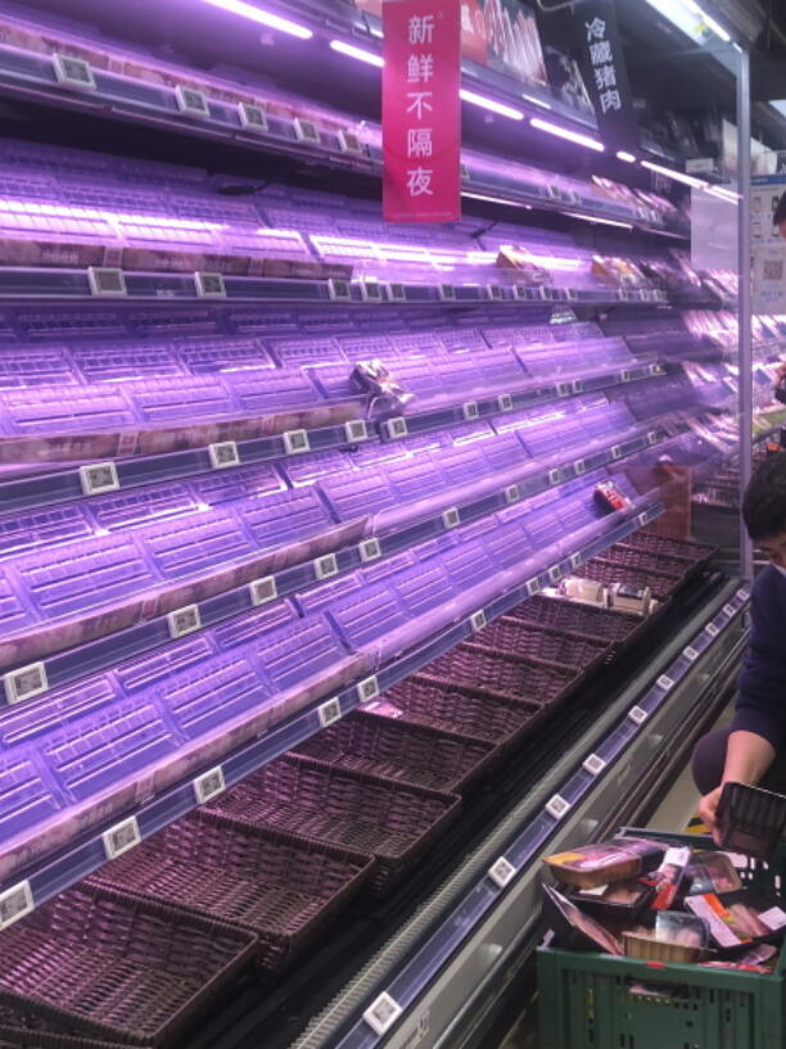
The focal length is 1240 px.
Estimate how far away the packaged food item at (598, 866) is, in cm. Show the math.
Edges: (549, 873), (666, 846)
Actual size ≈ 26.1 cm
Apparent size = √((666 - 549)² + (873 - 846)²) = 120 px
Depth = focal length × actual size / apparent size = 1240 × 26.1 / 120 = 269.7 cm
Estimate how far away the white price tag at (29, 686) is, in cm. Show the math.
Edges: (4, 691), (47, 675)
Actual size ≈ 6.8 cm
Apparent size = √((47 - 4)² + (691 - 675)²) = 46 px
Depth = focal length × actual size / apparent size = 1240 × 6.8 / 46 = 183.3 cm
